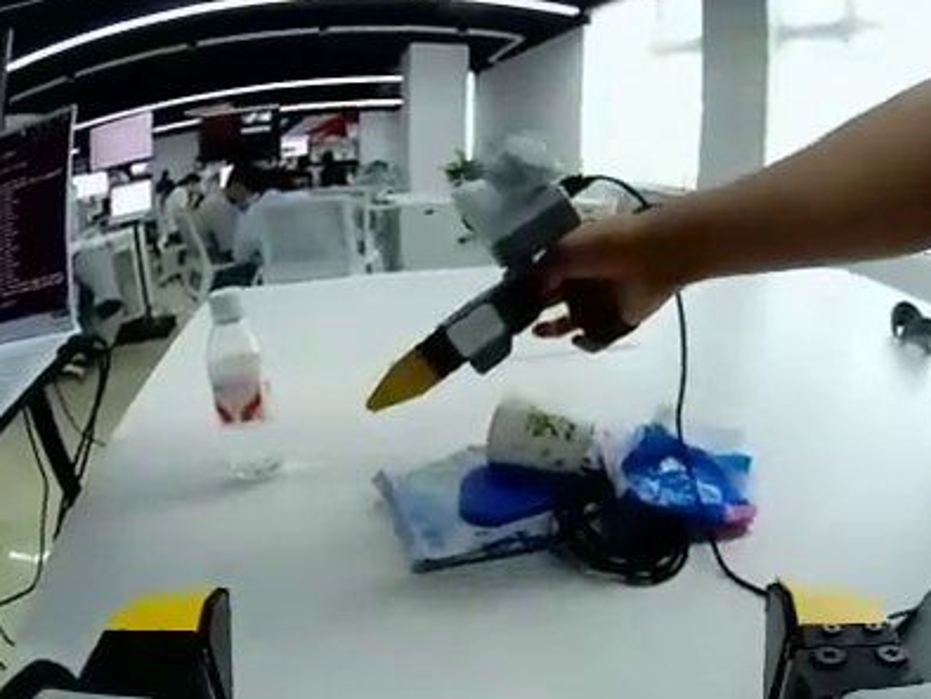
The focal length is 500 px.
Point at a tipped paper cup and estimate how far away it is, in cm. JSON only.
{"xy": [547, 433], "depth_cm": 41.2}
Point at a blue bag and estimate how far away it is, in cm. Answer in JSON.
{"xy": [688, 480], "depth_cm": 38.9}
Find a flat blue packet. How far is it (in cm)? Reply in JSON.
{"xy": [428, 513], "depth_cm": 39.1}
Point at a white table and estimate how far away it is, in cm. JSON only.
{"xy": [457, 697], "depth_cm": 25.0}
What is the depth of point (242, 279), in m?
2.300
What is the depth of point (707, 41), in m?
2.590
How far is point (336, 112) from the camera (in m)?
5.665
